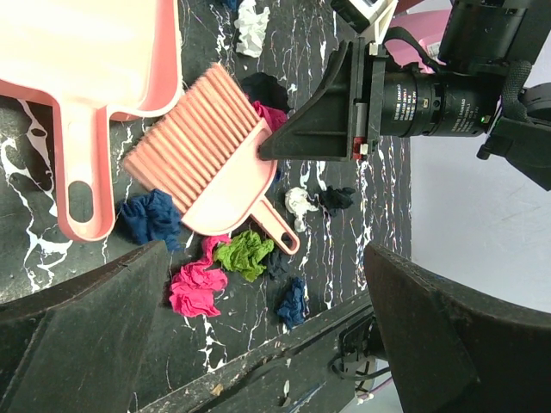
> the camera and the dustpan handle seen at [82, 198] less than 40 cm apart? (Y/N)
Y.
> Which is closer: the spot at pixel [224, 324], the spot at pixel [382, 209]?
spot at pixel [224, 324]
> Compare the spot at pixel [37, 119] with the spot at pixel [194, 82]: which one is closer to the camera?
spot at pixel [37, 119]
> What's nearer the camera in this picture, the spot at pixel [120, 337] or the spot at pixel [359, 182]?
spot at pixel [120, 337]
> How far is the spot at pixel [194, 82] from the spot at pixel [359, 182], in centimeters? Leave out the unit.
34.1
